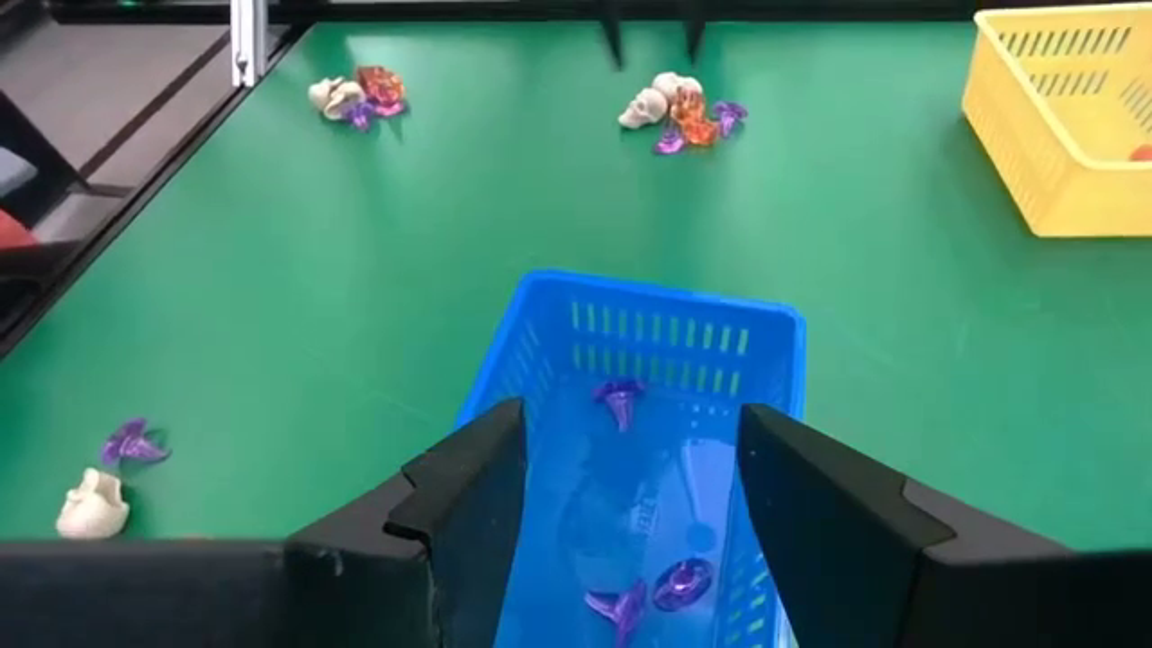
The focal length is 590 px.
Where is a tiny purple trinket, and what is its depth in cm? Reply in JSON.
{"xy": [686, 578], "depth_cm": 21.1}
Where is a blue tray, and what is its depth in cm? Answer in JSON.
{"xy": [634, 494], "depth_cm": 23.7}
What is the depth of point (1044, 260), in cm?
30.3
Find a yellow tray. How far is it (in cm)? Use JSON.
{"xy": [1041, 65], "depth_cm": 36.4}
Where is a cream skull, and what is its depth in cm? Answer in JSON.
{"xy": [645, 110], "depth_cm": 39.3}
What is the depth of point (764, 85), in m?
0.424
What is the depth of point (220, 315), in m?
0.322
